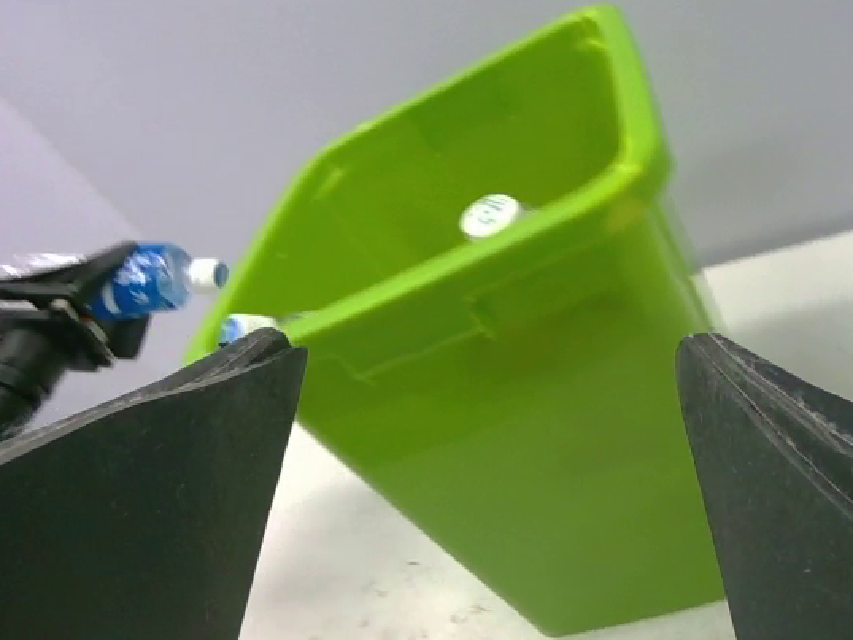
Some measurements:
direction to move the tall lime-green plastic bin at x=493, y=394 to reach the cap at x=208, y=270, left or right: left
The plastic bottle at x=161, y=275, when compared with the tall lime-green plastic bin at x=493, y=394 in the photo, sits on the left.
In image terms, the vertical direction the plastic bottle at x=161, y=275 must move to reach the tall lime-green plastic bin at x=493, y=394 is down.
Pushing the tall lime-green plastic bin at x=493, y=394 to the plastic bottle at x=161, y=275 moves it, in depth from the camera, farther
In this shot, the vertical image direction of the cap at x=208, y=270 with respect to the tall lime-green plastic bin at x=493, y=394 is up.
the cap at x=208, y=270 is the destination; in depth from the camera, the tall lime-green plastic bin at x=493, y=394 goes farther
